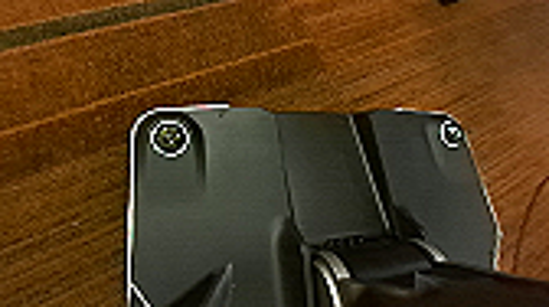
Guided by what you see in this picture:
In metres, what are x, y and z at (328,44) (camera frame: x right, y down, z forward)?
(0.168, -0.342, 0.921)

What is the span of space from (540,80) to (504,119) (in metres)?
0.339

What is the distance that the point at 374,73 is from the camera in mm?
954

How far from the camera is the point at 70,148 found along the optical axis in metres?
0.641

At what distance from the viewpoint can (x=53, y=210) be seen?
0.607 m

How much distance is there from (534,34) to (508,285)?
1562mm

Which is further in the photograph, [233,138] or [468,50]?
[468,50]

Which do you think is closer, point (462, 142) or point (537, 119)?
point (462, 142)

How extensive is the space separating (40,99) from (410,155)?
78.4 cm

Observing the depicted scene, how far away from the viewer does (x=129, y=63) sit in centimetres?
72.0

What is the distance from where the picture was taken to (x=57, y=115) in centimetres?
64.8

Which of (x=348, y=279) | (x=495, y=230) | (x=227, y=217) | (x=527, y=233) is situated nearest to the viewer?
(x=348, y=279)

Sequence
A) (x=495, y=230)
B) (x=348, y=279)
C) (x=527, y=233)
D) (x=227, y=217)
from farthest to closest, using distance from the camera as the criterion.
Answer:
1. (x=527, y=233)
2. (x=495, y=230)
3. (x=227, y=217)
4. (x=348, y=279)

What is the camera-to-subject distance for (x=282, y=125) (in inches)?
20.43

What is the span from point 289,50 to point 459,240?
63.9 cm

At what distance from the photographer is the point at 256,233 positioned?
1.417 ft

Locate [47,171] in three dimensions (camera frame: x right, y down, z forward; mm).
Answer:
(-475, 37, 619)

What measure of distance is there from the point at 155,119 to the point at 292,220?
0.257 meters

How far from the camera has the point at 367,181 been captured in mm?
546

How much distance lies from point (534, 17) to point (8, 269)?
6.704 feet

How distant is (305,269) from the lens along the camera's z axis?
0.387 m

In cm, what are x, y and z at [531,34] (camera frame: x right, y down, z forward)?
(113.3, -52.8, 130.4)

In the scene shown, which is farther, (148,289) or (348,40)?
(348,40)
